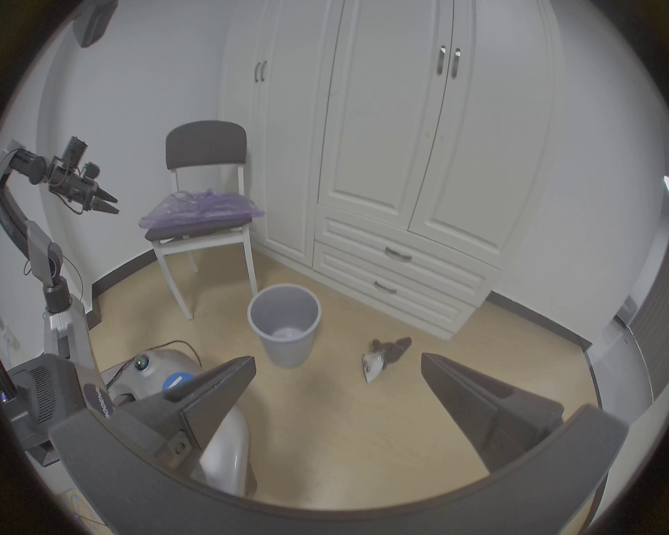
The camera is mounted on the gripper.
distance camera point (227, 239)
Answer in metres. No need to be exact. Looks like 0.59 m.
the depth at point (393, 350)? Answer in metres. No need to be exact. The depth is 0.57 m.
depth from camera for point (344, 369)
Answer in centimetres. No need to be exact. Approximately 64 cm.
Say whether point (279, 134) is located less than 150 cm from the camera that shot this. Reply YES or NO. YES
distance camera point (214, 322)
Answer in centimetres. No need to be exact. Its depth is about 71 cm.
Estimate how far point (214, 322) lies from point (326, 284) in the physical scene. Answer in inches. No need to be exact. My estimate is 24 in.
